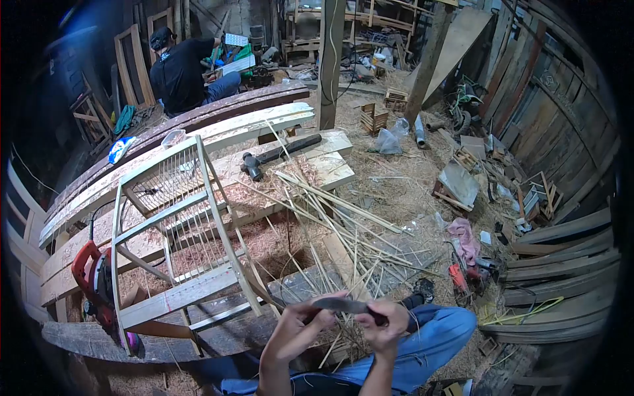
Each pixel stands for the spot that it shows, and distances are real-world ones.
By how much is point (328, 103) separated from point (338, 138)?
57.0 cm

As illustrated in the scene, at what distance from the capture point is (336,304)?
233 mm

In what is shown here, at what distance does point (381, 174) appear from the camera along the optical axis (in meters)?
1.369

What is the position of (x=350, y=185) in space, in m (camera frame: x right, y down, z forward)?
(0.207, -0.098, 1.267)

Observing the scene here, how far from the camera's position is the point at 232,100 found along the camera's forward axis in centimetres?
80.0

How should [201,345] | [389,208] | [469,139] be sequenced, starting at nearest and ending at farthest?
[201,345] → [389,208] → [469,139]

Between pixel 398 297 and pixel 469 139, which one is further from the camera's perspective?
pixel 469 139

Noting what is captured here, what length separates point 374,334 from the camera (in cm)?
25.8

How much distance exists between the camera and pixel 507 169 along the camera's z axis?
5.411ft

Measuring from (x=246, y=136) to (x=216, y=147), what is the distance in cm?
12.9

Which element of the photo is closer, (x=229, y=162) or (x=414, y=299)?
(x=229, y=162)

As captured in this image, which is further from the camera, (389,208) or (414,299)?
(389,208)

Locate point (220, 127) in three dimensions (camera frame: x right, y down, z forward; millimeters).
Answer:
(-387, -289, 698)

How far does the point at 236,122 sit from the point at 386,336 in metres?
0.831

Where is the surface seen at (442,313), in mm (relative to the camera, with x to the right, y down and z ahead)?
(398, 361, 486)

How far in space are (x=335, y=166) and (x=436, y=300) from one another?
905mm

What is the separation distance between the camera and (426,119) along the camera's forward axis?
2.011 metres

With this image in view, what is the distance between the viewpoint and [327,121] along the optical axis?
4.192ft

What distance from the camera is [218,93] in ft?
4.391

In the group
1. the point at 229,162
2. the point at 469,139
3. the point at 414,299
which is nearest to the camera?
the point at 229,162

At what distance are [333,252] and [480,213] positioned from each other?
59.84 inches

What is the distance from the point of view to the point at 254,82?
2.003m

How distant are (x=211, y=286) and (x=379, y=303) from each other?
0.228m
